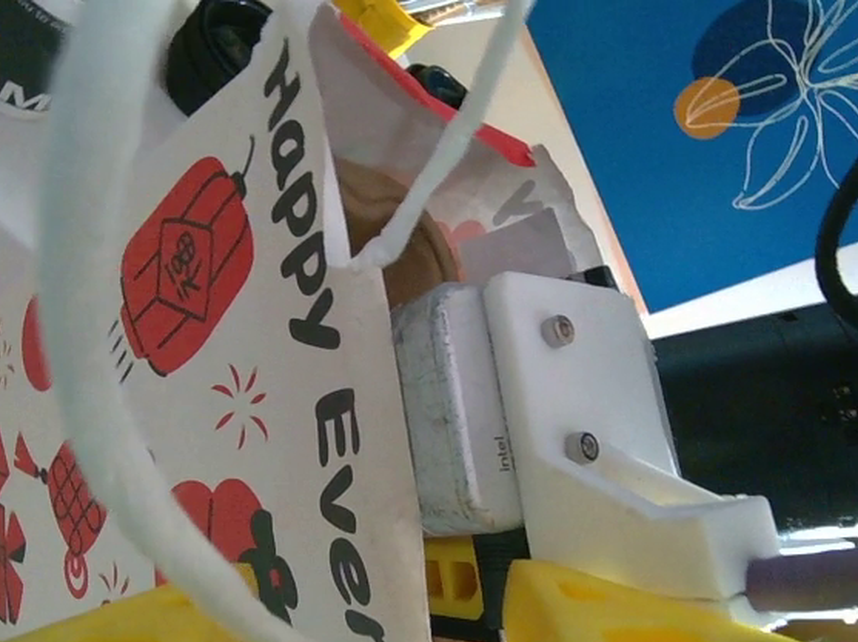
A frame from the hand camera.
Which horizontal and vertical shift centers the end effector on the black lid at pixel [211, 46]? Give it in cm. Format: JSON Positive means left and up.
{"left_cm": 11, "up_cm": 9}

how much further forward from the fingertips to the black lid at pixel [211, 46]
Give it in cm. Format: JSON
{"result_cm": 39}

